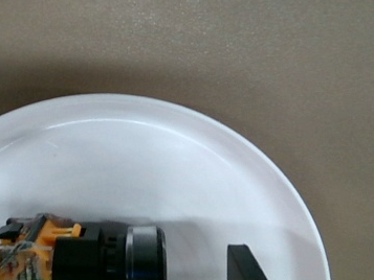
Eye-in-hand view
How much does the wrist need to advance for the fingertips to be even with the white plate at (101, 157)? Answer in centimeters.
about 0.8 cm

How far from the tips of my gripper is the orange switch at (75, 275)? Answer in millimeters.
about 18 mm

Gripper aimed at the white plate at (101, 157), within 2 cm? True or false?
false

